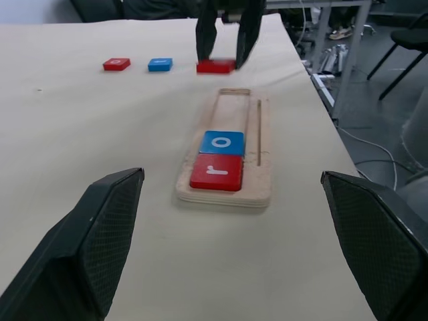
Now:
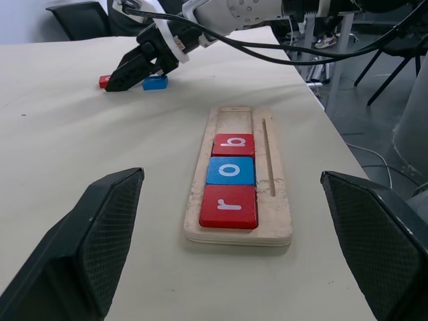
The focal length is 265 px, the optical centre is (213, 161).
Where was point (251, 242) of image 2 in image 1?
[233, 203]
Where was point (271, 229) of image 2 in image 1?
[252, 192]
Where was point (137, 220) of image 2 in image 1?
hidden
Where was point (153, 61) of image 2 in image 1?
moved
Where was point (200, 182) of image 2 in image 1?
[194, 152]
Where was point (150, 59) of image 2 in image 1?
moved
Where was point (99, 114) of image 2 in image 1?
[107, 91]
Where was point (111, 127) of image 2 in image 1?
[117, 103]
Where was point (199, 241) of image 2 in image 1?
[188, 199]
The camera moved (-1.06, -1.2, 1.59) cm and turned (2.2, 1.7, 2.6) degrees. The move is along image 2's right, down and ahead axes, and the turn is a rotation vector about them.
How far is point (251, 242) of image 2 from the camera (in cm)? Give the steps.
Match in image 1: (233, 203)
Lens distortion: small
Without the rotation = (233, 203) rotated by (-2.2, -1.7, -2.6) degrees = (227, 213)
Disparity in y = 213 − 242 = -29 px
Pixels from centre = 213 − 161 = 52 px
Depth = (focal length × move down − pixels from centre × move ahead) ÷ disparity = (265 × (-1.2) − 52 × 1.59) ÷ (-29) = (-318 − 82.68) ÷ (-29) = -400.68 ÷ (-29) = 13.8 cm
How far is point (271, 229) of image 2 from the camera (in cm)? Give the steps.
Match in image 1: (252, 192)
Lens distortion: small
Without the rotation = (252, 192) rotated by (-2.2, -1.7, -2.6) degrees = (246, 201)
Disparity in y = 201 − 229 = -28 px
Pixels from centre = 201 − 161 = 40 px
Depth = (focal length × move down − pixels from centre × move ahead) ÷ disparity = (265 × (-1.2) − 40 × 1.59) ÷ (-28) = (-318 − 63.6) ÷ (-28) = -381.6 ÷ (-28) = 13.6 cm
